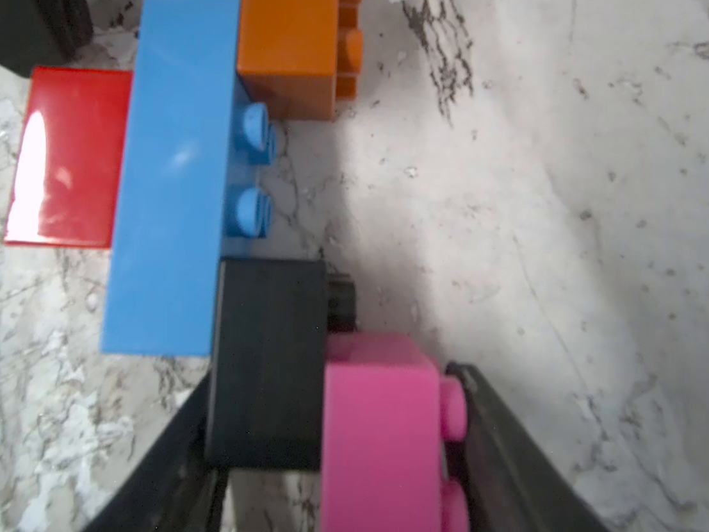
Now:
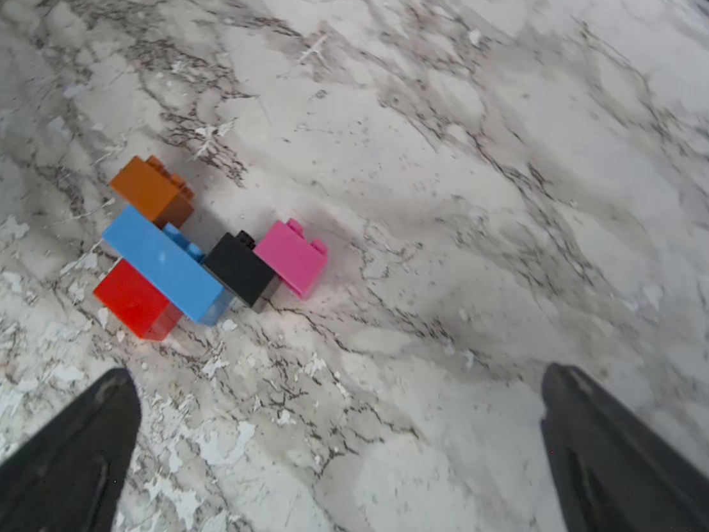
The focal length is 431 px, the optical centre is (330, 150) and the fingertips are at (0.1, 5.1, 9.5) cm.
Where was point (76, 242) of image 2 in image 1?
out of view
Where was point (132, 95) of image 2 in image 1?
out of view
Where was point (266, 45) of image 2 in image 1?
out of view
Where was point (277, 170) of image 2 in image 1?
[530, 135]
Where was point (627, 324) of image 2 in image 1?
out of view
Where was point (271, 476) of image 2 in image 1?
out of view
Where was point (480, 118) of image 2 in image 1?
out of view
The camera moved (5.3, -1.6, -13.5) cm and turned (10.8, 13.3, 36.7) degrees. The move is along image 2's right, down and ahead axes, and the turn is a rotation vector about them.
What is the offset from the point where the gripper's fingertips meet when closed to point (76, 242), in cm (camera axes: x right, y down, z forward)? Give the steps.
Same point in image 1: out of view, so can't triangulate
Depth ≈ 23.7 cm
Right of the camera ≈ -14.0 cm
Down from the camera ≈ 4.7 cm
From the fingertips = (right, down, depth) - fingertips = (-14.0, 4.7, 23.7) - (0.1, 5.1, 9.5) = (-14.1, -0.4, 14.2) cm
Is that point where the fingertips would close? no
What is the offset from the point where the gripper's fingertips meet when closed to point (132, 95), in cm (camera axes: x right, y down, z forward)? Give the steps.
Same point in image 1: out of view, so can't triangulate
Depth ≈ 27.3 cm
Right of the camera ≈ -12.5 cm
Down from the camera ≈ -3.2 cm
From the fingertips = (right, down, depth) - fingertips = (-12.5, -3.2, 27.3) - (0.1, 5.1, 9.5) = (-12.6, -8.3, 17.8) cm
Is that point where the fingertips would close? no
